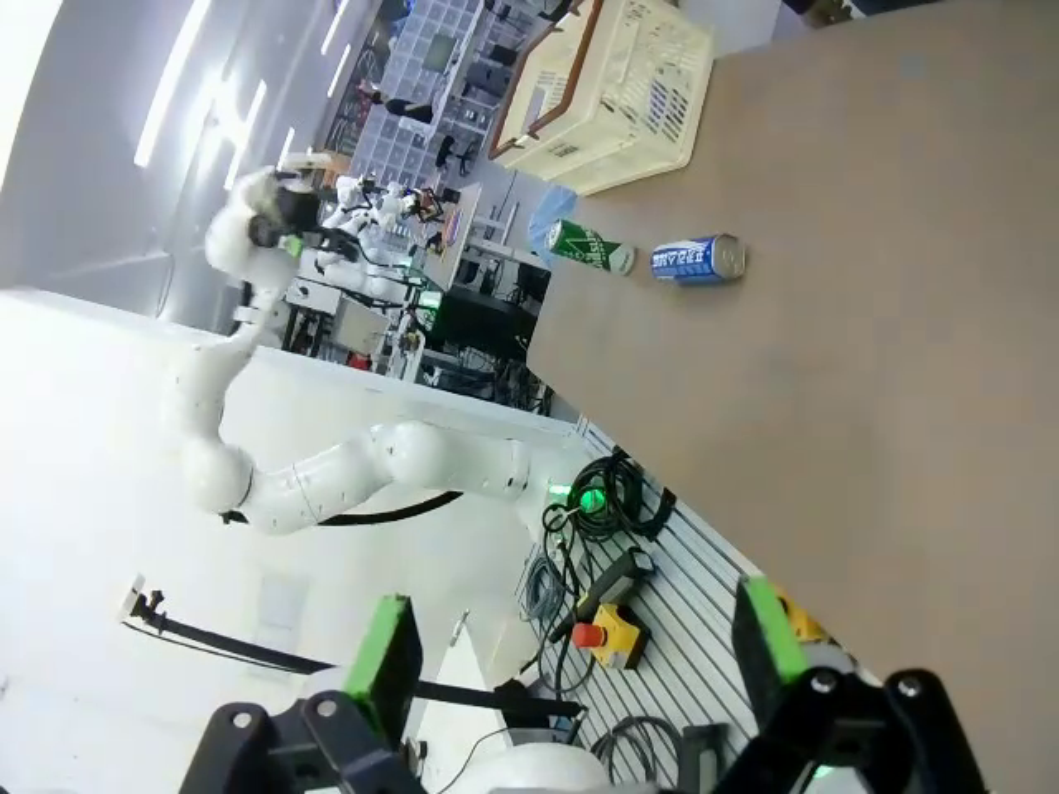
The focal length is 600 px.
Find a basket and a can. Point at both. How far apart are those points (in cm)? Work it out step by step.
Basket: at (601, 111), depth ≈ 75.5 cm
Can: at (704, 260), depth ≈ 67.2 cm
Gap in the image plane ≈ 25.9 cm
Depth gap = 75.5 - 67.2 = 8.3 cm
Straight-line distance = √(gap in the image plane² + depth gap²) = √(25.9² + 8.3²) = 27.2 cm
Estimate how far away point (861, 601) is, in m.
0.415
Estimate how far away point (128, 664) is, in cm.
130.7
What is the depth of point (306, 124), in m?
4.269
